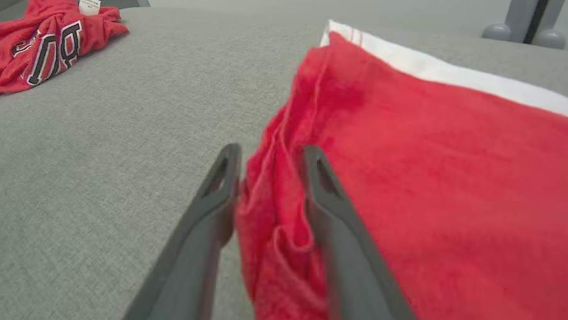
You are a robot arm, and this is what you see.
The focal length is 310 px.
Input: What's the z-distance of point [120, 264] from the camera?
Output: The camera is 155 mm from point [120, 264].
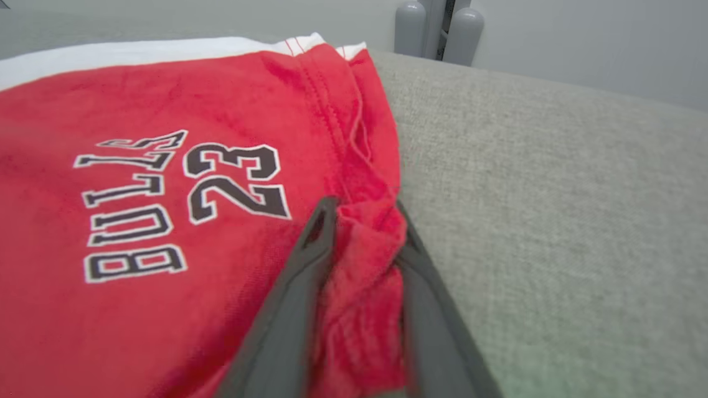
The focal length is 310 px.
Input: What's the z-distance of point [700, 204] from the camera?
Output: The camera is 110 mm from point [700, 204].
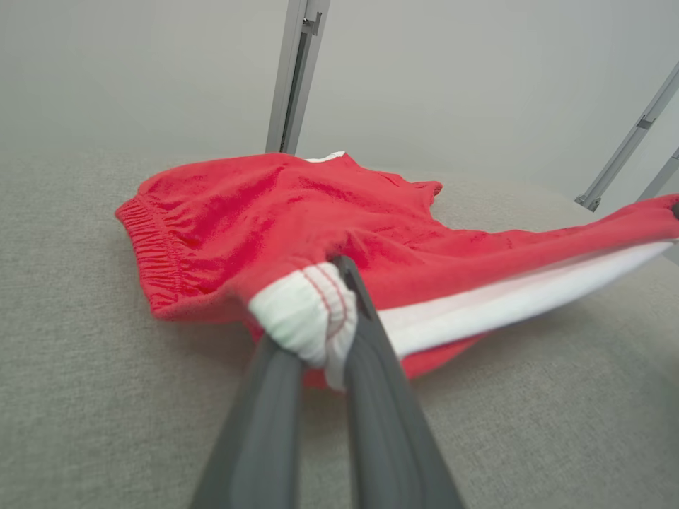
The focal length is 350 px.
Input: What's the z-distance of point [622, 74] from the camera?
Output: The camera is 862 mm from point [622, 74].
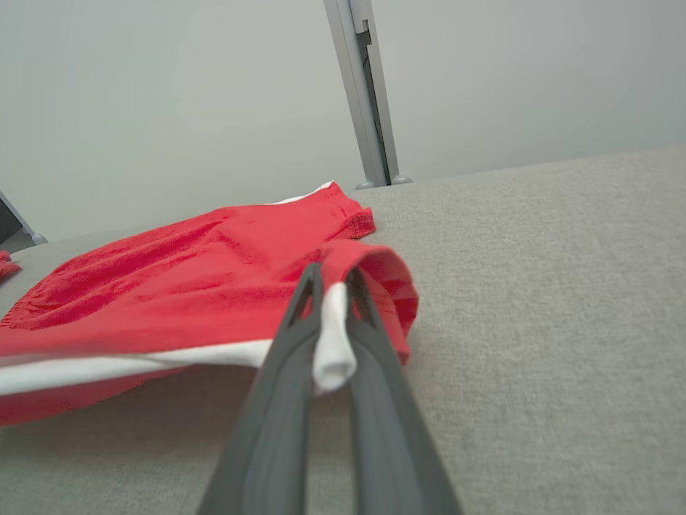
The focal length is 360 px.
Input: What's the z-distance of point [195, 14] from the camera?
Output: The camera is 551 mm from point [195, 14].
